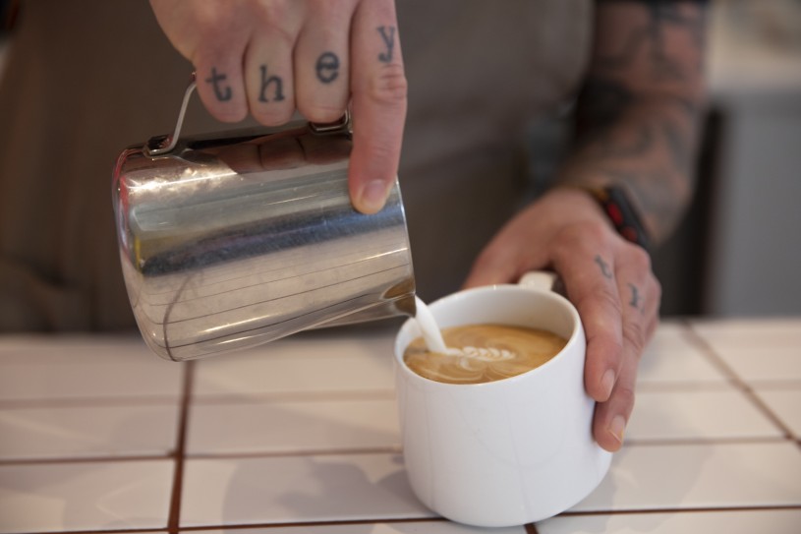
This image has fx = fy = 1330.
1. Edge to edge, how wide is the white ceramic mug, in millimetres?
75
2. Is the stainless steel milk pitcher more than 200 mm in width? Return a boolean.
false
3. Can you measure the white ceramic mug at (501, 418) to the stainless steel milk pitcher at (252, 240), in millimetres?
117
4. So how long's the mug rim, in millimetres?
80
